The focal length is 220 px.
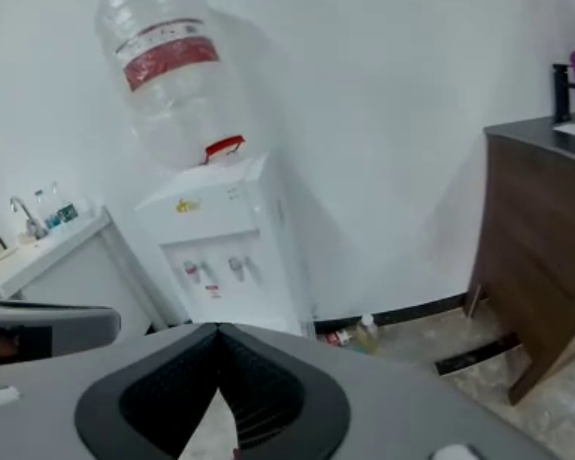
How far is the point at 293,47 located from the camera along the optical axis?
1.567 feet

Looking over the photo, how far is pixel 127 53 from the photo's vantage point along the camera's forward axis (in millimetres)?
280

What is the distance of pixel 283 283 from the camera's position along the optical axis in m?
0.477

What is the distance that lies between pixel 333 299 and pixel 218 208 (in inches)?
25.57

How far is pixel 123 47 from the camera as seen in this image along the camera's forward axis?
274 mm

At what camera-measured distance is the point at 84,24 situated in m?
0.354

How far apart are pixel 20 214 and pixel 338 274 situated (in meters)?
1.414

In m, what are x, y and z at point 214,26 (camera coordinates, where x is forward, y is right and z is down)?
(0.362, -0.130, -0.445)

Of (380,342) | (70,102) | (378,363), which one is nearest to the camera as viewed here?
(378,363)

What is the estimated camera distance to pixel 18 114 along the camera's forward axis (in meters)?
0.446

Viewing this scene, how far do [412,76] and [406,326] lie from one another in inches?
35.14

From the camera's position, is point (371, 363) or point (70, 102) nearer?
point (371, 363)

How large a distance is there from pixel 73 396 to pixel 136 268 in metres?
1.003

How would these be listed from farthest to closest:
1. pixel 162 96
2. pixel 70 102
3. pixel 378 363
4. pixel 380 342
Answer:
pixel 380 342
pixel 70 102
pixel 162 96
pixel 378 363

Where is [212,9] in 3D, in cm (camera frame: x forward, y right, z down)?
(40.8, -15.3, -57.2)

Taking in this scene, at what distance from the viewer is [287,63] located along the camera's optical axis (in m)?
0.498

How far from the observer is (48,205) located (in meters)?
0.542

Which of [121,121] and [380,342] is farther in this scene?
[380,342]

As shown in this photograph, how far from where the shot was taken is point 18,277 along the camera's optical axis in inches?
13.35

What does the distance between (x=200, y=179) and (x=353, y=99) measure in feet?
1.460

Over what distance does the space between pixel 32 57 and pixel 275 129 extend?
1008mm

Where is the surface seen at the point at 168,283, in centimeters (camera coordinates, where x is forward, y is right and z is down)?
(87.3, -50.1, 24.2)

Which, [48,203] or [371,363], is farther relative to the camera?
[48,203]
